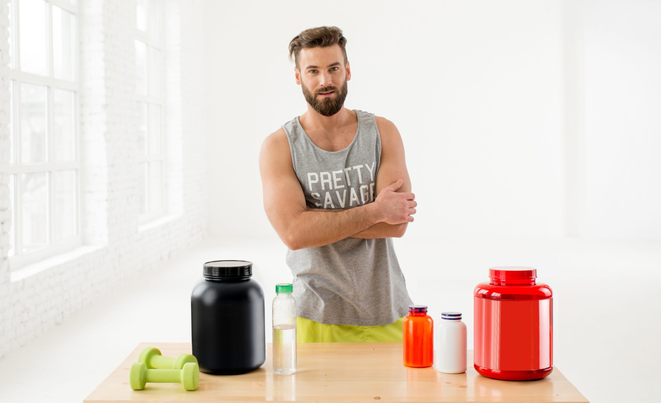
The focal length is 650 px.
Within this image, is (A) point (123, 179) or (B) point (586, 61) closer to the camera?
(A) point (123, 179)

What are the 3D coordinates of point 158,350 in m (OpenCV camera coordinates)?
(-0.34, 0.29, 1.27)

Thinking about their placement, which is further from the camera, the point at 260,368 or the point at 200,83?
the point at 200,83

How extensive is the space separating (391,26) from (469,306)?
4.73 m

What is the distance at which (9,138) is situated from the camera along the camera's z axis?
11.2ft

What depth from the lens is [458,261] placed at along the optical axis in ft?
20.7

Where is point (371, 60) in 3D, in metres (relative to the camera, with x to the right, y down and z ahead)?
(0.52, -1.78, 8.18)

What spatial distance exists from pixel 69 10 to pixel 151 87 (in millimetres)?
1943

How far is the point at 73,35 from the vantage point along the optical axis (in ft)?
15.1

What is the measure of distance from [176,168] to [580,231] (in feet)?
16.1

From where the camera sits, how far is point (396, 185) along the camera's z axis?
1.81 meters

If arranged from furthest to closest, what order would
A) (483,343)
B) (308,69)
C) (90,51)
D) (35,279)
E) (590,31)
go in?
(590,31), (90,51), (35,279), (308,69), (483,343)

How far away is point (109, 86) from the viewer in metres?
4.82

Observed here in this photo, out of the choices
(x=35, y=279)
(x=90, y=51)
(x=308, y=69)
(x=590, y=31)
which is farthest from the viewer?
(x=590, y=31)

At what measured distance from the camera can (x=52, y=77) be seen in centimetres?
427

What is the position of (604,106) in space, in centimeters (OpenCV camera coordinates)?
(332, -115, 783)

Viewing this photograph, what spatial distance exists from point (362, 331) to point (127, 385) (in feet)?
2.49

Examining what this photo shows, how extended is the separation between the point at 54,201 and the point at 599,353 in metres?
3.45

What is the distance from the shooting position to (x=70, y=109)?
4.57 metres

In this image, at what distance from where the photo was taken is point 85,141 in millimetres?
4729

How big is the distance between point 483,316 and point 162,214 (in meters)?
5.97

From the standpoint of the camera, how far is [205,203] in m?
8.17

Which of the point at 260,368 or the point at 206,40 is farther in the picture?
the point at 206,40
